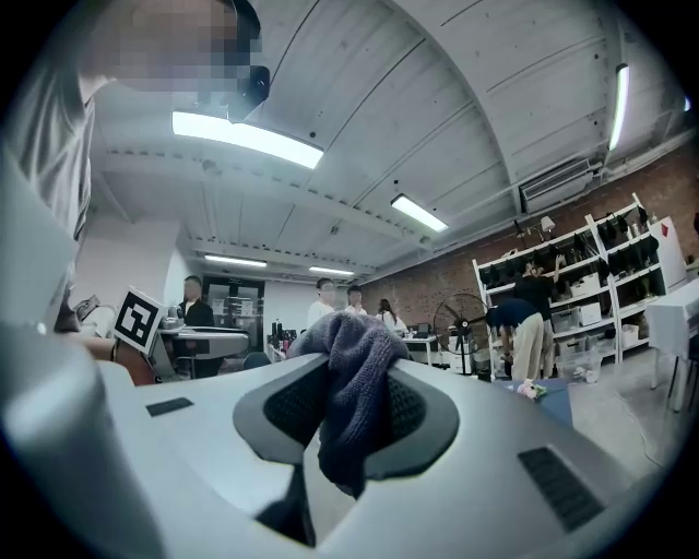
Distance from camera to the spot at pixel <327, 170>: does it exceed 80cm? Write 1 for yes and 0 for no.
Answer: 1
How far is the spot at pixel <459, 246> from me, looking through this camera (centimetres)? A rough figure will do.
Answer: 328cm
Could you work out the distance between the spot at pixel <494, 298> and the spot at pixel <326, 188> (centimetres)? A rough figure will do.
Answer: 338cm
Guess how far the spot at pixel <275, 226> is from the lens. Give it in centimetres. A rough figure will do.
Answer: 274cm
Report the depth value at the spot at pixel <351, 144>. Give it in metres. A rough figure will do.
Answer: 1.45m
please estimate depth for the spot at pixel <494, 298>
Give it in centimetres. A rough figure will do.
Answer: 246cm
